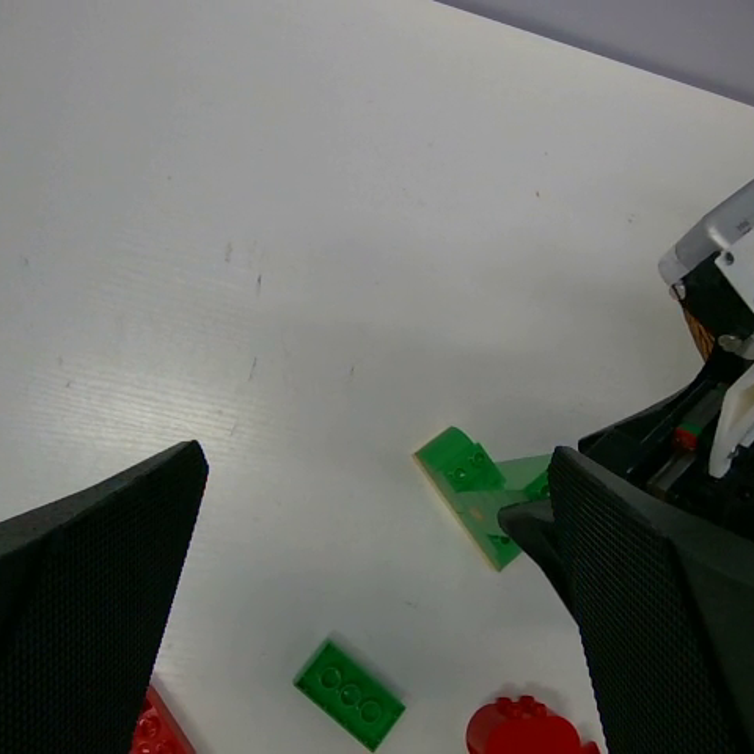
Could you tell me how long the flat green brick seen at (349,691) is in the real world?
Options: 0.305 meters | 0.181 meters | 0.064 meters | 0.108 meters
0.064 meters
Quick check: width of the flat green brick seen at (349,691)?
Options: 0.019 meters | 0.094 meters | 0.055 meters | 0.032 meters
0.032 meters
